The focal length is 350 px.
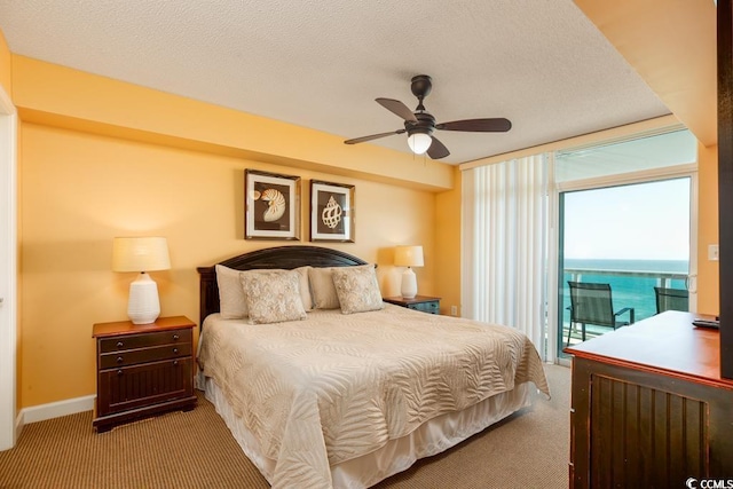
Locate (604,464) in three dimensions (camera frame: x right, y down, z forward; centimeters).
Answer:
(88, 81, 128)

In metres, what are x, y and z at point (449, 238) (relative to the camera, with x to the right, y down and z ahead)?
(1.25, -0.09, 5.21)

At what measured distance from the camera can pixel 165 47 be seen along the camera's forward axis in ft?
7.39

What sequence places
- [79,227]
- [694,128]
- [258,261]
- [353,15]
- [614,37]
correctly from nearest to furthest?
[614,37], [353,15], [694,128], [79,227], [258,261]

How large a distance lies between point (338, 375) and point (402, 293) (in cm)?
285

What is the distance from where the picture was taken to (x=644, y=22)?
1.26 metres

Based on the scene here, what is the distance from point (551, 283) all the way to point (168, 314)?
4.09 metres

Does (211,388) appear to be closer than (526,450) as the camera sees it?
No

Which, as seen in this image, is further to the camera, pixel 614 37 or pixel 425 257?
pixel 425 257

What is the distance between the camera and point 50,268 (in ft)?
8.81

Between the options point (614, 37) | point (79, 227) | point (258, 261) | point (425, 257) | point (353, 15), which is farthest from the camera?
point (425, 257)

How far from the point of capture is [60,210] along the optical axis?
8.91ft

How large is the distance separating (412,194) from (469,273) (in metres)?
1.40

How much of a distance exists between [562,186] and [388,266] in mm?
2340

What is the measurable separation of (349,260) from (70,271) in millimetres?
2602

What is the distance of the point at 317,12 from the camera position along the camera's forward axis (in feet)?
6.28

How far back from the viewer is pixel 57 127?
8.94ft

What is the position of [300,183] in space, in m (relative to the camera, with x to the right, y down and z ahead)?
(-0.75, -0.69, 3.94)

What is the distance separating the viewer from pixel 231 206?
11.6 ft

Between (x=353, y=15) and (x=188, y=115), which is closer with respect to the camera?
(x=353, y=15)

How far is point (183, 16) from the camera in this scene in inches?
77.4

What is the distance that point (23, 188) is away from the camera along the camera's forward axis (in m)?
2.59

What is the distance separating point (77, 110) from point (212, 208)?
4.07ft
